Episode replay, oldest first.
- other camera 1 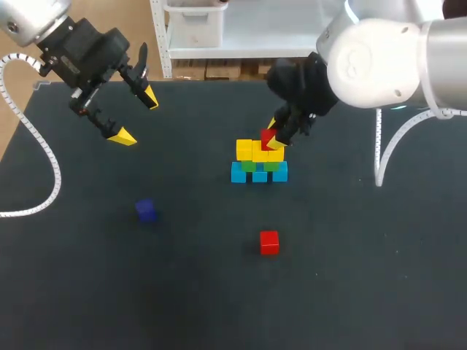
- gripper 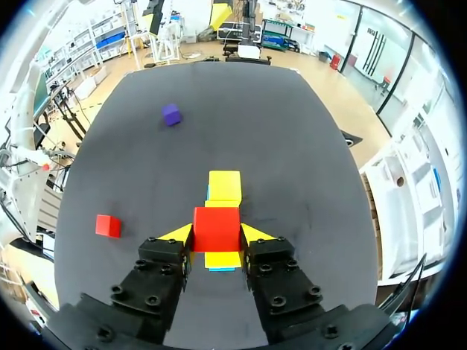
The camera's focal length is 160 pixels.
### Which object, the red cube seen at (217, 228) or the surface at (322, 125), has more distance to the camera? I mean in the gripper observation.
surface at (322, 125)

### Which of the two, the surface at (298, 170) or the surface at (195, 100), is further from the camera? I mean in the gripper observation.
surface at (195, 100)

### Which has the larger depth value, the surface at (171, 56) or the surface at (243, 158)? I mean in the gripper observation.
surface at (171, 56)

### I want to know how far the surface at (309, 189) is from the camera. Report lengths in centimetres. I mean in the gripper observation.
25.4

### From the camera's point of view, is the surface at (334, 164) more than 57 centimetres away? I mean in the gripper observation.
no

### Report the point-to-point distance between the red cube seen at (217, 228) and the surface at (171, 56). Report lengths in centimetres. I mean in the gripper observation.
282.3

